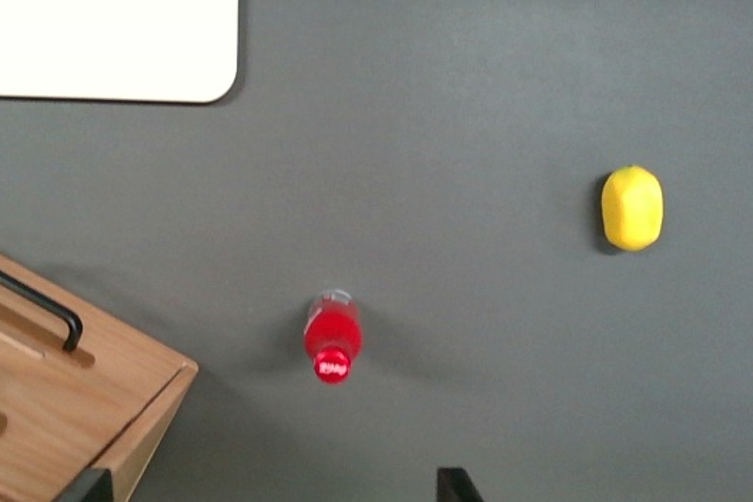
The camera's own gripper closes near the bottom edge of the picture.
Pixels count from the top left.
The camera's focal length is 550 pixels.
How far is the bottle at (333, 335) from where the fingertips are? approximately 0.291 m
